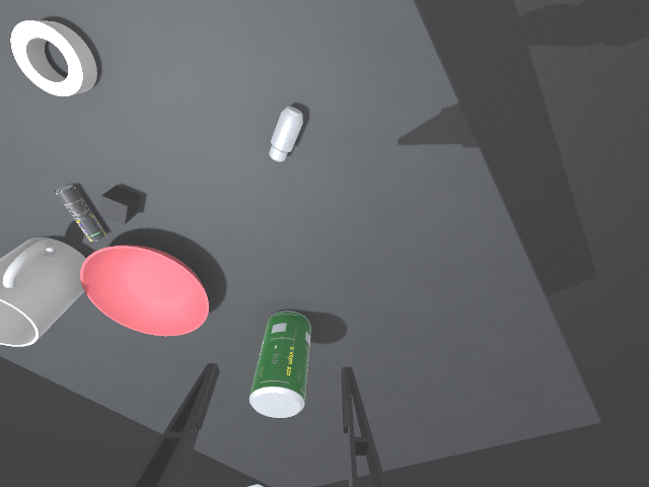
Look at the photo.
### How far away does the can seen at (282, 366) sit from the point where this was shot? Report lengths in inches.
14.4

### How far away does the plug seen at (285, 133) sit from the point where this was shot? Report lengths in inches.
10.9

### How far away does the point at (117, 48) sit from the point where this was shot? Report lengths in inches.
10.4

